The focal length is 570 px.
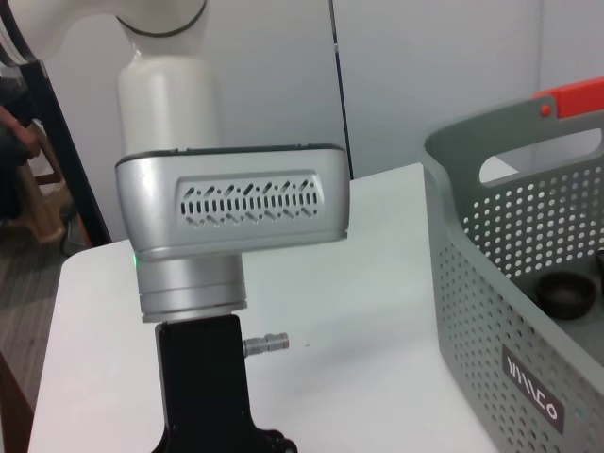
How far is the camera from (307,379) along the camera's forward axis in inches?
19.36

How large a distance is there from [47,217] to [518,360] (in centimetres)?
220.0

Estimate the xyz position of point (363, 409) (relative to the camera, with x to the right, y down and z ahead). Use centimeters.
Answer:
(4.5, 14.2, 45.6)

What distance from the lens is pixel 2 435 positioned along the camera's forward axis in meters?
0.780

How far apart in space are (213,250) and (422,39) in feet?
2.084

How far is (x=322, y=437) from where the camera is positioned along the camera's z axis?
439 mm

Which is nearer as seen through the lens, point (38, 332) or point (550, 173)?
point (550, 173)

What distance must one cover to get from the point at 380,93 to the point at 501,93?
18.4 cm

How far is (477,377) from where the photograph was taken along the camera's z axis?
39.9 centimetres

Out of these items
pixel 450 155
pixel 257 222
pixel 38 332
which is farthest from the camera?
pixel 38 332

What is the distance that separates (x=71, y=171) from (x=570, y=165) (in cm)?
95.2

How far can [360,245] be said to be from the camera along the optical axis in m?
0.652

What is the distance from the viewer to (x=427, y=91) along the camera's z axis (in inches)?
33.97

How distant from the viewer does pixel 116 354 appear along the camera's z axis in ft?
1.839

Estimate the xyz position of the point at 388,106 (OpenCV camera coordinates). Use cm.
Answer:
(12.3, -18.8, 86.9)

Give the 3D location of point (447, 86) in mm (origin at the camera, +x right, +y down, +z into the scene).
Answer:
(210, -215, 860)

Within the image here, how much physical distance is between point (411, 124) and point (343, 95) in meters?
0.119

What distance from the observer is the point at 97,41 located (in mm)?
730

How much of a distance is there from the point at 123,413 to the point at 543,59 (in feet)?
2.269

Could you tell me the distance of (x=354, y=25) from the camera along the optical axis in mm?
795

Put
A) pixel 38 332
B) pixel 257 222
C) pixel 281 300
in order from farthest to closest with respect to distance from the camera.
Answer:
1. pixel 38 332
2. pixel 281 300
3. pixel 257 222

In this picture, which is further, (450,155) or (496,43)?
(496,43)
